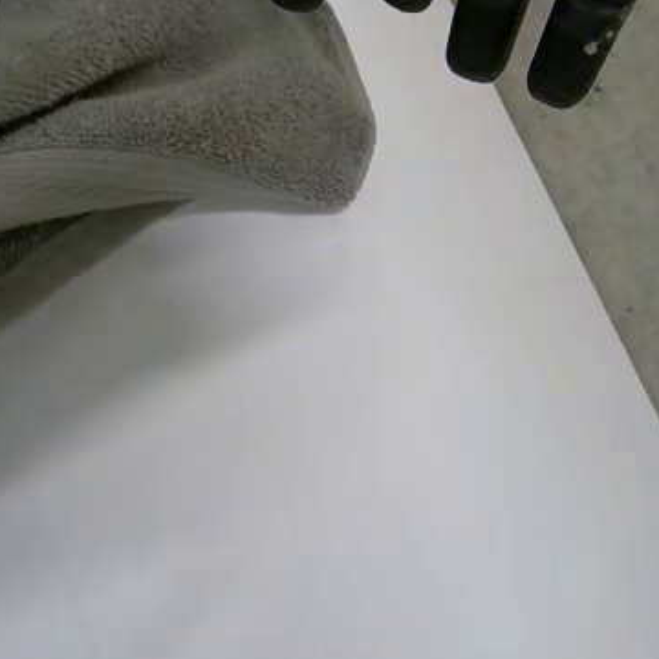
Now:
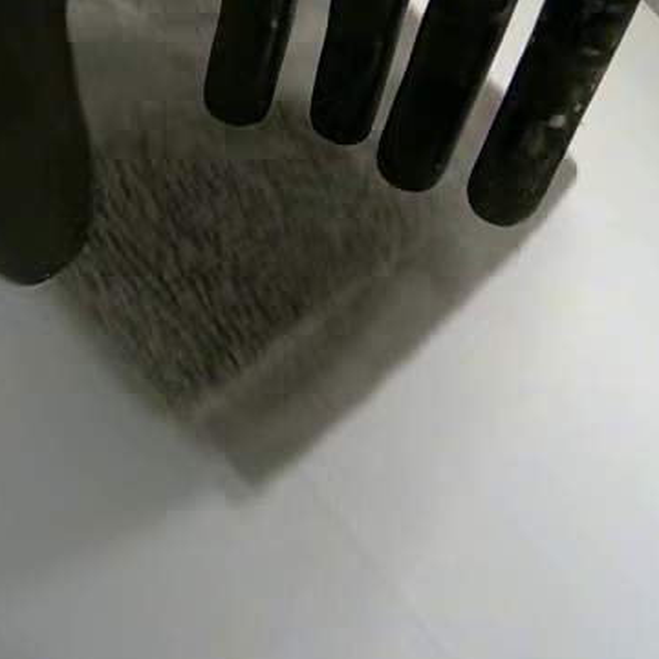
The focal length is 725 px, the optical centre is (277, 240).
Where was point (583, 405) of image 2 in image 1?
[335, 561]
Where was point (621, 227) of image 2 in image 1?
[431, 417]
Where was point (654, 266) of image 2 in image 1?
[447, 455]
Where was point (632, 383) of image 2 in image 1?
[385, 550]
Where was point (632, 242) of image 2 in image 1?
[435, 431]
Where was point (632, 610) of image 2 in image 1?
out of view
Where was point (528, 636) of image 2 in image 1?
out of view
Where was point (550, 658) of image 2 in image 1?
out of view
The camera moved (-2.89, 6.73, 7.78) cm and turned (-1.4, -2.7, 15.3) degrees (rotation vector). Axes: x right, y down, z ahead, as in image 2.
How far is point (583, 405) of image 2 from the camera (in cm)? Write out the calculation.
In image 1: (335, 561)
Lens distortion: small
Corrected for the turn = (335, 561) rotated by (1.4, 2.7, -15.3) degrees = (449, 512)
Disparity in x = 449 - 583 = -134 px
Pixels from centre = 449 - 277 = 172 px
Depth = (focal length × move right - pixels from centre × move ahead) / disparity = (725 × (-2.89) - 172 × 7.78) / (-134) = (-2095.25 - 1338.16) / (-134) = -3433.41 / (-134) = 25.6 cm
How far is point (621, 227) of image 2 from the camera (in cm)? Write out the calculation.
In image 1: (431, 417)
Lens distortion: small
Corrected for the turn = (431, 417) rotated by (1.4, 2.7, -15.3) degrees = (505, 349)
Disparity in y = 349 - 227 = 122 px
Pixels from centre = 349 - 240 = 109 px
Depth = (focal length × move down - pixels from centre × move ahead) / disparity = (725 × 6.73 - 109 × 7.78) / 122 = (4879.25 - 848.02) / 122 = 4031.23 / 122 = 33.0 cm
